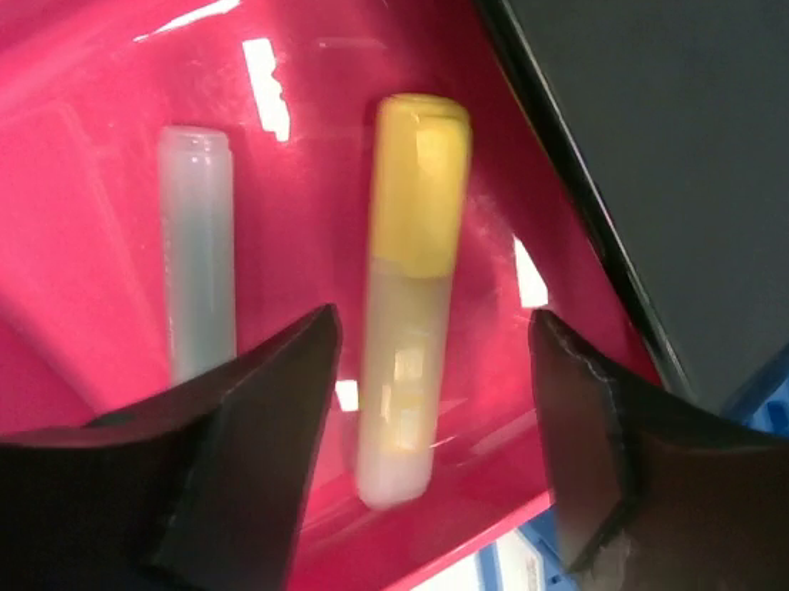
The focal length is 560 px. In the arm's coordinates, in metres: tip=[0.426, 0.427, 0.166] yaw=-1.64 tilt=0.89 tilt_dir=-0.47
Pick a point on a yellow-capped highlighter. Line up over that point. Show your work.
Yellow-capped highlighter: pixel (407, 376)
Where the gripper would land: (433, 319)
Gap right in the image ≈ -0.007 m
Gap up in the image ≈ -0.016 m
Image right, in the arm's axes = (cos(yaw), sin(yaw)) = (cos(-1.64), sin(-1.64)) = (-0.069, -0.998)
Image up, in the arm's axes = (-sin(yaw), cos(yaw)) = (0.998, -0.069)
Move = gap right × image right + gap up × image up = -0.007 × (-0.069, -0.998) + (-0.016) × (0.998, -0.069) = (-0.015, 0.008) m
Goal = tip + move = (0.426, 0.427) + (-0.015, 0.008) = (0.411, 0.435) m
Length of the move = √((-0.015)² + 0.008²) = 0.017 m
Lined up to begin with (within 0.02 m)? 0.017 < 0.02, so yes
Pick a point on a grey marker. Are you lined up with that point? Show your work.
Grey marker: pixel (196, 270)
Where the gripper would land: (433, 319)
Gap right in the image ≈ -0.057 m
Gap up in the image ≈ 0.013 m
Image right, in the arm's axes = (cos(yaw), sin(yaw)) = (cos(-1.64), sin(-1.64)) = (-0.069, -0.998)
Image up, in the arm's axes = (-sin(yaw), cos(yaw)) = (0.998, -0.069)
Move = gap right × image right + gap up × image up = -0.057 × (-0.069, -0.998) + 0.013 × (0.998, -0.069) = (0.017, 0.056) m
Goal = tip + move = (0.426, 0.427) + (0.017, 0.056) = (0.443, 0.483) m
Length of the move = √(0.017² + 0.056²) = 0.059 m
Lined up (within 0.02 m)? 0.059 ≥ 0.02, so no
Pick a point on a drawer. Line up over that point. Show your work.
Drawer: pixel (86, 120)
Where the gripper would land: (433, 319)
Gap right in the image ≈ -0.080 m
Gap up in the image ≈ 0.049 m
Image right, in the arm's axes = (cos(yaw), sin(yaw)) = (cos(-1.64), sin(-1.64)) = (-0.069, -0.998)
Image up, in the arm's axes = (-sin(yaw), cos(yaw)) = (0.998, -0.069)
Move = gap right × image right + gap up × image up = -0.080 × (-0.069, -0.998) + 0.049 × (0.998, -0.069) = (0.054, 0.076) m
Goal = tip + move = (0.426, 0.427) + (0.054, 0.076) = (0.480, 0.503) m
Length of the move = √(0.054² + 0.076²) = 0.093 m
Lined up to begin with (within 0.02 m)? 0.093 ≥ 0.02, so no
